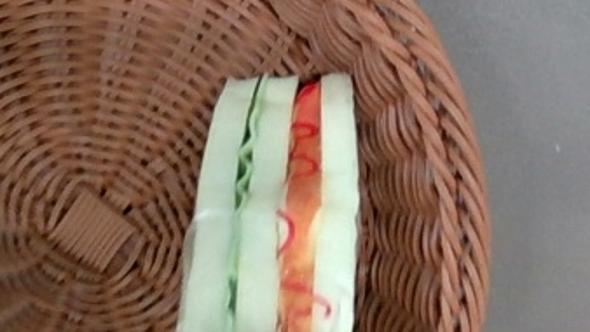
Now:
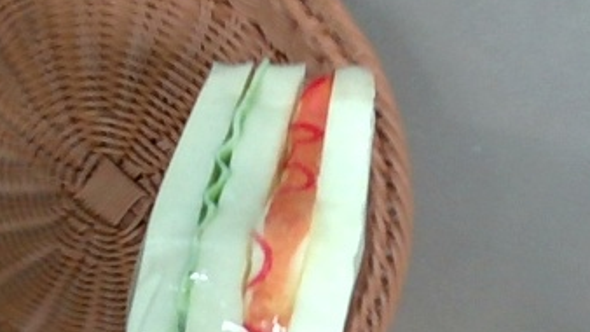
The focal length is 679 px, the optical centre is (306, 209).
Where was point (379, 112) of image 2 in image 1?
[443, 108]
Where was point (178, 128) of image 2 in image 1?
[174, 143]
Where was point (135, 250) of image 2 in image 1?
[130, 300]
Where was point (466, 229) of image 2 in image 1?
[548, 250]
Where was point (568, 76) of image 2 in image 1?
out of view
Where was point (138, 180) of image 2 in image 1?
[127, 213]
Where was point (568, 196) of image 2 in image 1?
out of view
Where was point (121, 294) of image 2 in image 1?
out of view
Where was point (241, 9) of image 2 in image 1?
out of view
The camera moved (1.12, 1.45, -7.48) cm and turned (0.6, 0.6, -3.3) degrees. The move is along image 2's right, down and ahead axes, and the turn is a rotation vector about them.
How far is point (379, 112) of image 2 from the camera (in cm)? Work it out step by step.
Match in image 1: (443, 108)
Lens distortion: small
With the camera's turn undone = (443, 108) rotated by (-0.6, -0.6, 3.3) degrees = (441, 123)
Disparity in x = 441 - 379 = 62 px
Pixels from centre = 441 - 306 = 135 px
Depth = (focal length * move right - pixels from centre * move ahead) / disparity = (679 * 1.12 - 135 * (-7.48)) / 62 = (760.48 - (-1009.8)) / 62 = 1770.28 / 62 = 28.6 cm
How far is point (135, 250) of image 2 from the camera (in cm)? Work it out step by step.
Match in image 1: (130, 300)
Lens distortion: small
With the camera's turn undone = (130, 300) rotated by (-0.6, -0.6, 3.3) degrees = (117, 297)
Disparity in y = 297 - 250 = 47 px
Pixels from centre = 297 - 209 = 88 px
Depth = (focal length * move down - pixels from centre * move ahead) / disparity = (679 * 1.45 - 88 * (-7.48)) / 47 = (984.55 - (-658.24)) / 47 = 1642.79 / 47 = 35.0 cm
